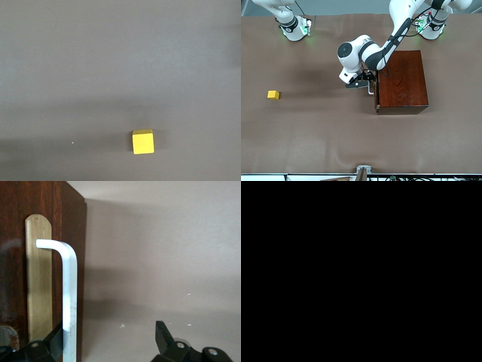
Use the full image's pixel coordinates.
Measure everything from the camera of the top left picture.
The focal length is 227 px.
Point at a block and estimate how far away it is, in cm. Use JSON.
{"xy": [142, 141], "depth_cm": 54.6}
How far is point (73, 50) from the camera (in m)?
0.562
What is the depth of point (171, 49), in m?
0.557
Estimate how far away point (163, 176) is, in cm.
60.2
